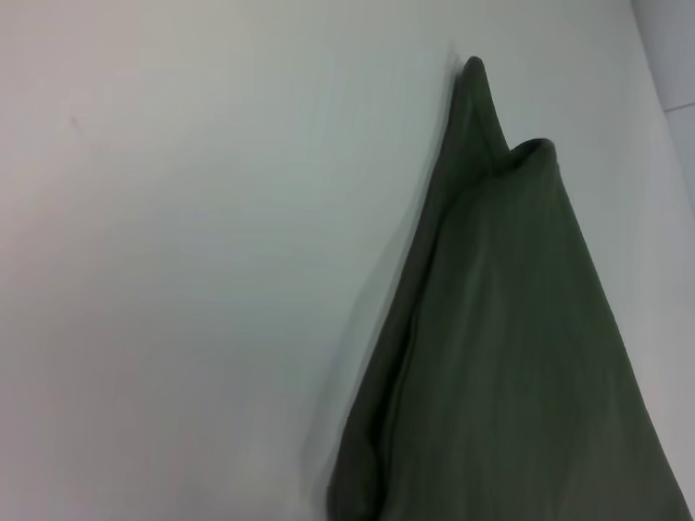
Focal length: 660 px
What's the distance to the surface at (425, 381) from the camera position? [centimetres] 23.8
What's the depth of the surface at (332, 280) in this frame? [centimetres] 20.9
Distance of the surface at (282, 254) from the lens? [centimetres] 19.0
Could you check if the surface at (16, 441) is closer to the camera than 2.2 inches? No.
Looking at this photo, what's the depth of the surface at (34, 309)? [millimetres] 125
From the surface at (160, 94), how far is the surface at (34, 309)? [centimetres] 6.3
